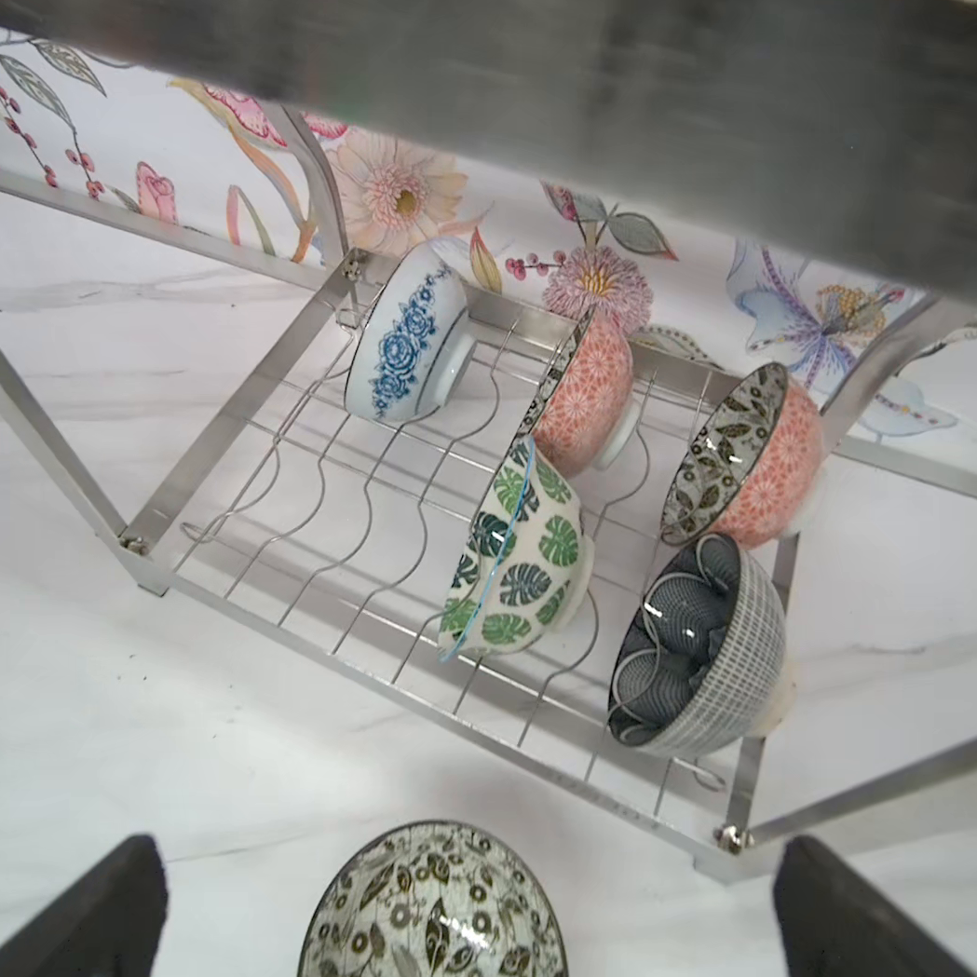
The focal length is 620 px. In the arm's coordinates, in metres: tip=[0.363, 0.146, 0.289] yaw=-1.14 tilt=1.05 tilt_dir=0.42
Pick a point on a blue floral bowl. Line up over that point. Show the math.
Blue floral bowl: pixel (415, 339)
Where the gripper would land: (446, 927)
Offset right in the picture ≈ -0.020 m
Offset up in the picture ≈ 0.279 m
Picture right, in the arm's axes = (cos(yaw), sin(yaw)) = (cos(-1.14), sin(-1.14)) = (0.418, -0.909)
Picture up, in the arm's axes = (-sin(yaw), cos(yaw)) = (0.909, 0.418)
Move = offset right × picture right + offset up × picture up = -0.020 × (0.418, -0.909) + 0.279 × (0.909, 0.418) = (0.245, 0.135) m
New position = tip + move = (0.363, 0.146) + (0.245, 0.135) = (0.608, 0.281) m
Distance to move = √(0.245² + 0.135²) = 0.280 m
Already lined up (within 0.02 m)? 0.280 ≥ 0.02, so no
